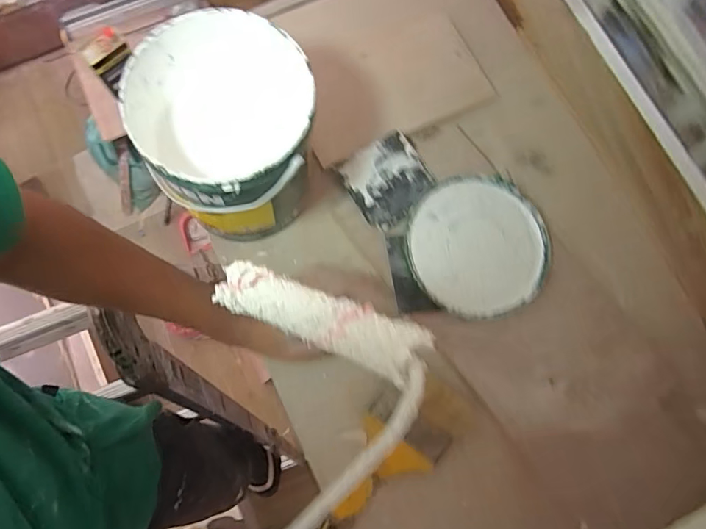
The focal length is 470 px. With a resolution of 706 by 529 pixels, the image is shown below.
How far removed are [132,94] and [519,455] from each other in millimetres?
559

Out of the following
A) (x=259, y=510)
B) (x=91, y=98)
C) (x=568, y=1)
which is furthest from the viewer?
(x=259, y=510)

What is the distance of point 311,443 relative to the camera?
536 millimetres

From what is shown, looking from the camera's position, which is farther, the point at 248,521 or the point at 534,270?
the point at 248,521

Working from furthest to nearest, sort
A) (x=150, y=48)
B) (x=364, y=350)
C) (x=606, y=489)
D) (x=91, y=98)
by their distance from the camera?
(x=91, y=98), (x=606, y=489), (x=150, y=48), (x=364, y=350)

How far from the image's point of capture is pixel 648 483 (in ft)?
1.737

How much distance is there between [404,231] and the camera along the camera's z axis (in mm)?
573

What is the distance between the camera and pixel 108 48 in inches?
60.48

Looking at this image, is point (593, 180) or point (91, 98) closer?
point (593, 180)

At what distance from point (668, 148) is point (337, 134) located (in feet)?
1.238

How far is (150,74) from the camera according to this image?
433mm

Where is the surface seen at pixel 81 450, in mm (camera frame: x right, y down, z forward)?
(-231, 159, 379)

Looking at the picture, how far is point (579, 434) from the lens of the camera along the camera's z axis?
1.772 feet

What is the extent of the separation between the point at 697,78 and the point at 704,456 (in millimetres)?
494

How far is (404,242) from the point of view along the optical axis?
0.572m

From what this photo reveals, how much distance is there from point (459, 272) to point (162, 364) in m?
0.383

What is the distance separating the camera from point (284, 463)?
6.922ft

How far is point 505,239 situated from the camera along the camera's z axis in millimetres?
571

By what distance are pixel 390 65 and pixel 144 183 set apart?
2.129 metres

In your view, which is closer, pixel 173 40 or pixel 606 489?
pixel 173 40

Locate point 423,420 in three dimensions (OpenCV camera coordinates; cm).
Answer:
(7.9, 17.7, 53.8)

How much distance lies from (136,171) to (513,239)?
2283mm

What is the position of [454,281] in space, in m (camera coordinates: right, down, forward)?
(0.118, 0.020, 0.565)
